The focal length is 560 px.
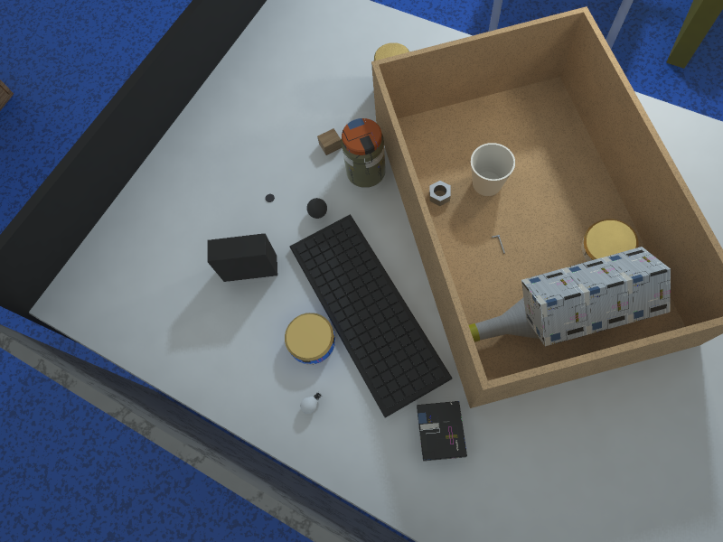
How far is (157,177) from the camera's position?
1.146 meters

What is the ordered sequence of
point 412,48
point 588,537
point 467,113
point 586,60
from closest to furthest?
point 588,537 < point 586,60 < point 467,113 < point 412,48

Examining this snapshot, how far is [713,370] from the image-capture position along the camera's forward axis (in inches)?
36.41

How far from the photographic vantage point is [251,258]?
965mm

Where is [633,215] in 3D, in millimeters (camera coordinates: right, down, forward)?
(493, -100, 1021)

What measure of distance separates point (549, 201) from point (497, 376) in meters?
0.349

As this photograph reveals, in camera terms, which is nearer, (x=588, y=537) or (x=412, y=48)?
(x=588, y=537)

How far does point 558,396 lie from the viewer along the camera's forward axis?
92.8cm

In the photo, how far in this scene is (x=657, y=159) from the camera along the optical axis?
90.6 cm

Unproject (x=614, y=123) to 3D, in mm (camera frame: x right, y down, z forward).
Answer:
(450, -263, 1005)

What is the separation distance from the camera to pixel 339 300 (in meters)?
1.000

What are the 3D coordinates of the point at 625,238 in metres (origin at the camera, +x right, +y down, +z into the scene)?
(0.437, -0.053, 0.933)

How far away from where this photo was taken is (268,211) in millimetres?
1097

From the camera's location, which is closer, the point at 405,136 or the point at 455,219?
the point at 455,219

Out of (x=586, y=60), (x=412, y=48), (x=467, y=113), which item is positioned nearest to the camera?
(x=586, y=60)

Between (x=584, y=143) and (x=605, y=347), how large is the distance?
0.407m

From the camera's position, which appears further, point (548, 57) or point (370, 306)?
point (548, 57)

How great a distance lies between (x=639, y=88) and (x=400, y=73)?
1276mm

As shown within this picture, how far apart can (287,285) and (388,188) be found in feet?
0.889

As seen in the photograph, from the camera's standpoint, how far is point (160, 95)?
1.124 m

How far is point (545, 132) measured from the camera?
3.658ft

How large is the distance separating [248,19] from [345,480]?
3.290 feet

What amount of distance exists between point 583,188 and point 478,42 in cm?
33.2
